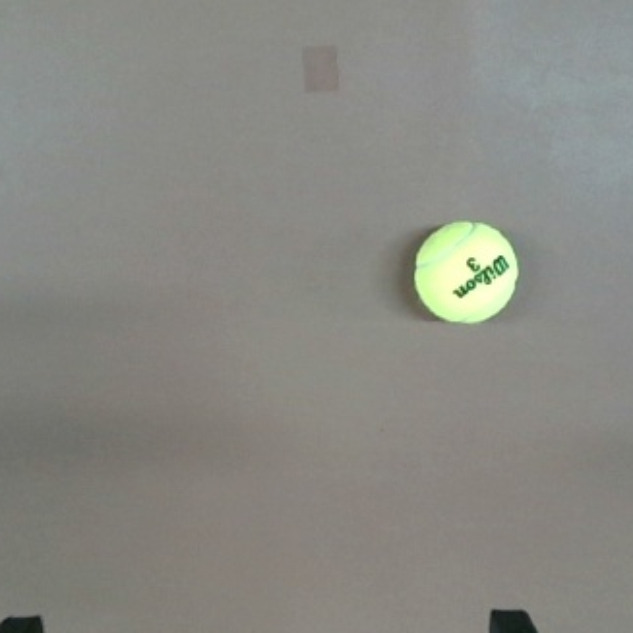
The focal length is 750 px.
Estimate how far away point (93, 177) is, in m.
0.526
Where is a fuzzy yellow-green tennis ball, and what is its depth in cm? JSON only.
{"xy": [465, 275], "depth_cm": 48.2}
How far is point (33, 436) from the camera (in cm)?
56.3
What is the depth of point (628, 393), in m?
0.559
